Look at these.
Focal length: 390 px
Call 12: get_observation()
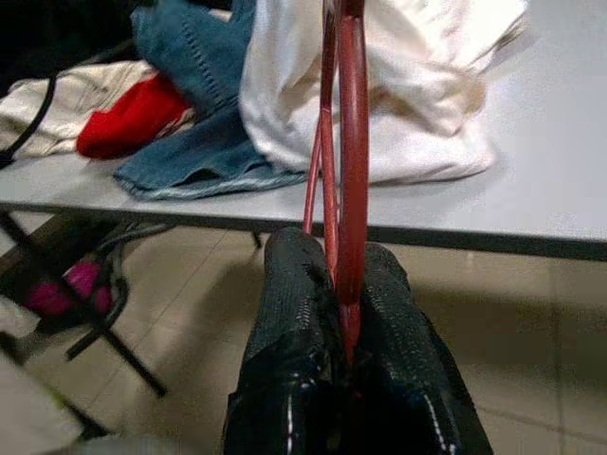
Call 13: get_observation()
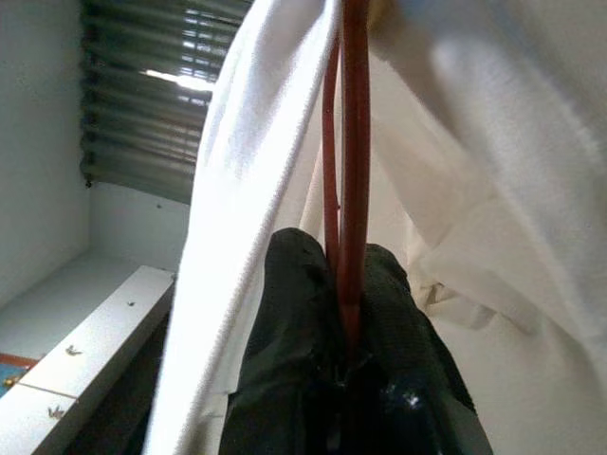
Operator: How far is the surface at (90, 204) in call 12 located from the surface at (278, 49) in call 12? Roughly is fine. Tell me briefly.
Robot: About 23 cm.
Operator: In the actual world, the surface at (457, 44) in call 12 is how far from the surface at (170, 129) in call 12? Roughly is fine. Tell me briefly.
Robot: Around 33 cm, point to point.
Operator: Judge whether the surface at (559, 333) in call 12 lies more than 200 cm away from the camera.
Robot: No
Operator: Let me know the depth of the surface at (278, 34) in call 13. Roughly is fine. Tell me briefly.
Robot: Roughly 8 cm.
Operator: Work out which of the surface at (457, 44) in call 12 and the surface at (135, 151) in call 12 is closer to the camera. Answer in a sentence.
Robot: The surface at (457, 44) in call 12 is nearer.
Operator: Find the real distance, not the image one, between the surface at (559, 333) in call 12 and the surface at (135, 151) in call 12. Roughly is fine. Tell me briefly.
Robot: ~93 cm
